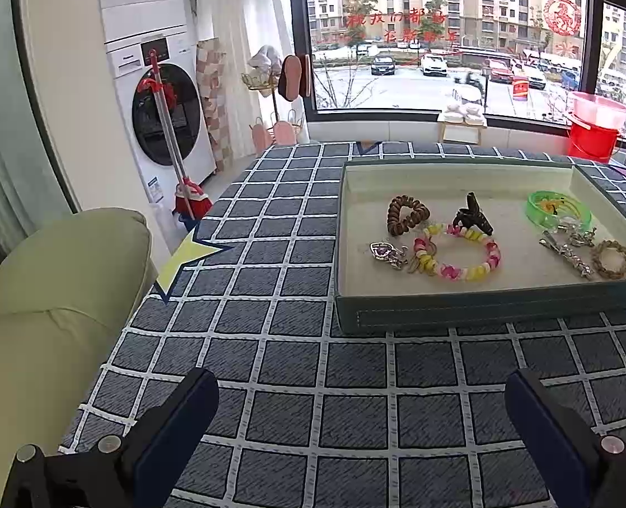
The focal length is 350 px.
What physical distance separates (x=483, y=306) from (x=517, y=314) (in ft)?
0.10

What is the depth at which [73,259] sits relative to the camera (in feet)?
1.63

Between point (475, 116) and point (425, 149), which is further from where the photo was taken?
point (475, 116)

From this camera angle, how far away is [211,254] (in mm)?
327

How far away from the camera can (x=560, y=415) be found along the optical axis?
0.194 feet

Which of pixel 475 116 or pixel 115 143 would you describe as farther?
pixel 475 116

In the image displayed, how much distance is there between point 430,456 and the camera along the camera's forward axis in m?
0.15

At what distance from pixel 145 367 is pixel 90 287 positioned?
1.049ft

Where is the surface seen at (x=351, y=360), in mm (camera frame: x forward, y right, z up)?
(210, 24, -67)

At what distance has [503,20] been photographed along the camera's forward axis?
1.41m

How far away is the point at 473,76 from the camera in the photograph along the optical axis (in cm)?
169.1

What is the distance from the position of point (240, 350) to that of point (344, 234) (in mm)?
131

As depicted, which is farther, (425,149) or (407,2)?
(407,2)

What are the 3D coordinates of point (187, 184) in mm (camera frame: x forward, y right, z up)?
(1285, -501, 275)

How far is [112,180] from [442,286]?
3.238 feet

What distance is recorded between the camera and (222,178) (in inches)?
73.95

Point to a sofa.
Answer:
(38, 314)

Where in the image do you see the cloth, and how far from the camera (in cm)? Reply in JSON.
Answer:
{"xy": [358, 426], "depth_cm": 17.3}

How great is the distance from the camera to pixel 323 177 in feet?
1.39
